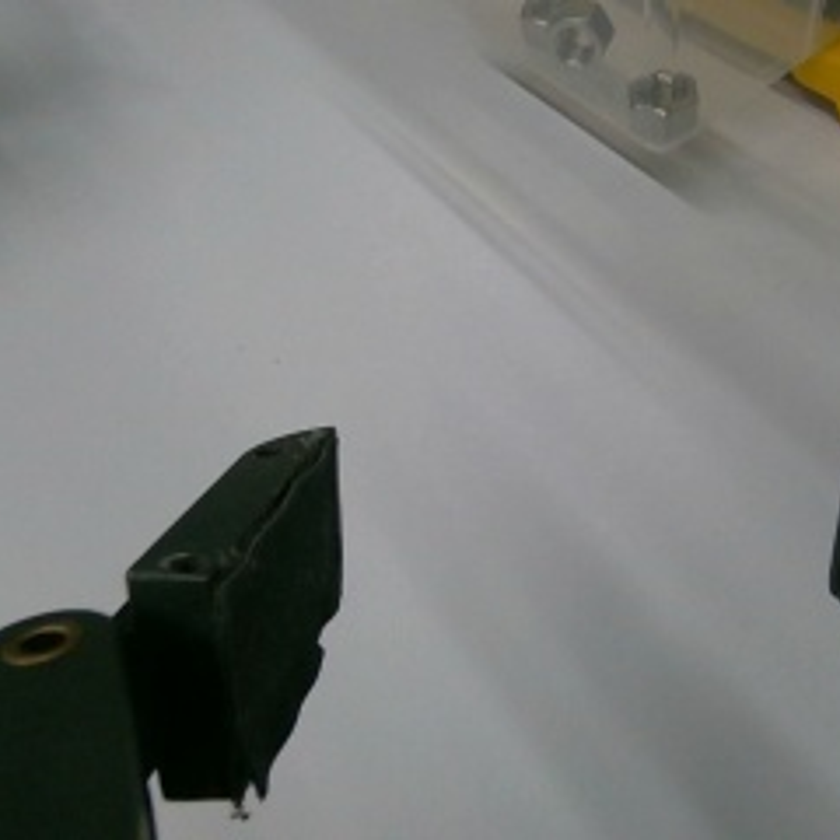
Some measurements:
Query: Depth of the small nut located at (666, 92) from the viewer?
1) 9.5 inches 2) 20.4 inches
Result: 1
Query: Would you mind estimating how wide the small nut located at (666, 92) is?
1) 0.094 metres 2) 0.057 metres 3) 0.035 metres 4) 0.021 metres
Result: 4
